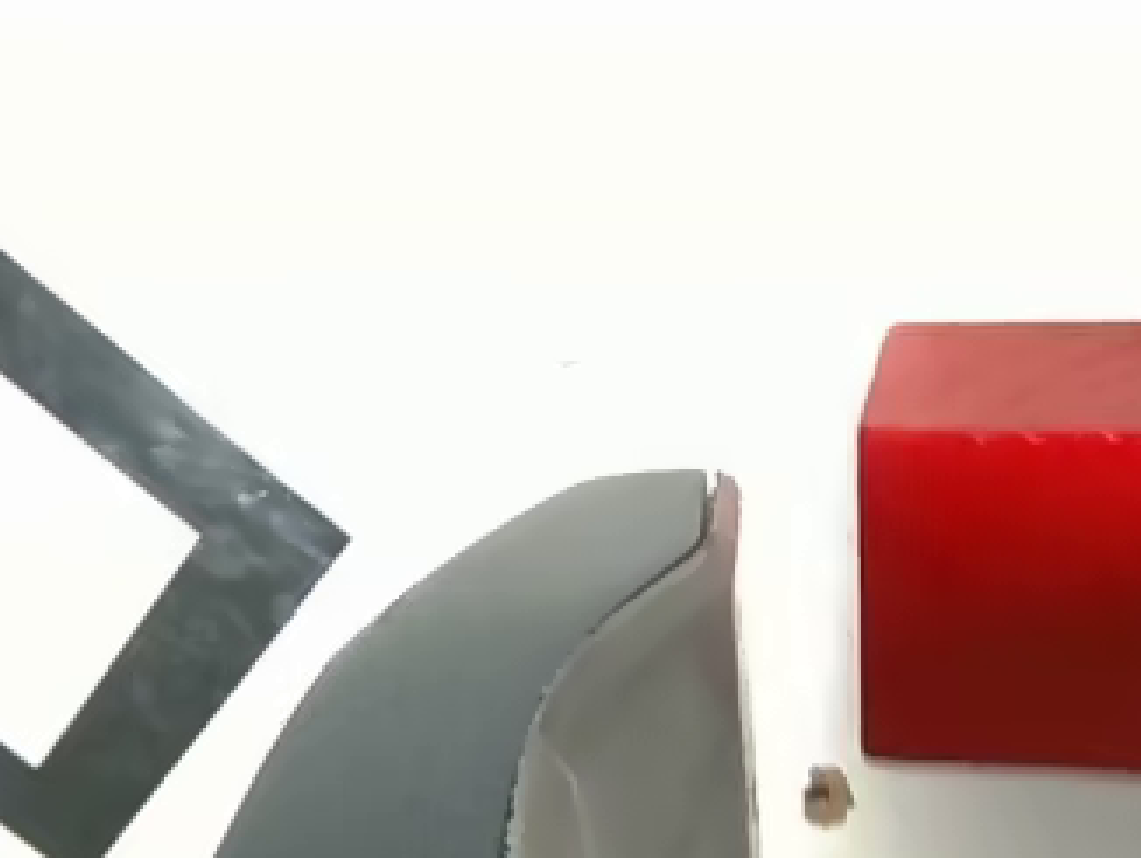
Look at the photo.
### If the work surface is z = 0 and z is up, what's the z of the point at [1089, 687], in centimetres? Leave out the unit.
4.1

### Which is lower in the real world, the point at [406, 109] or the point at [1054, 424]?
point at [406, 109]

